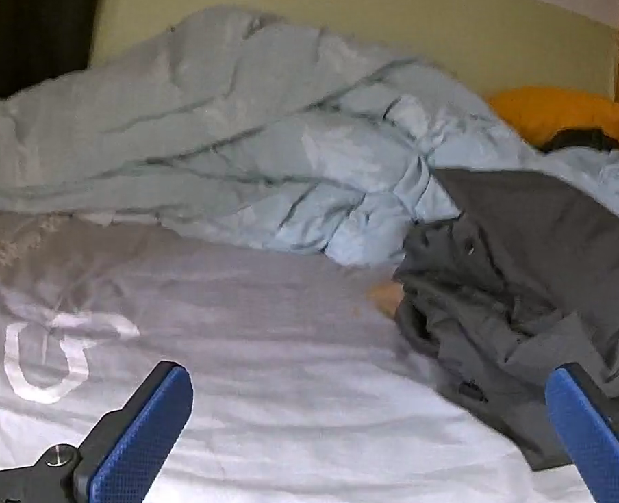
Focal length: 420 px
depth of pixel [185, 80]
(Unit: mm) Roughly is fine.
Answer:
611 mm from the camera.
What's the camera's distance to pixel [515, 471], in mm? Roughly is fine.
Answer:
Approximately 180 mm.
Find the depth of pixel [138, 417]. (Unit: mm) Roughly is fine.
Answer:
86 mm or so.
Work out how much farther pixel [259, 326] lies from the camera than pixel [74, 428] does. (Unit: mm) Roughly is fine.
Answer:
147 mm.
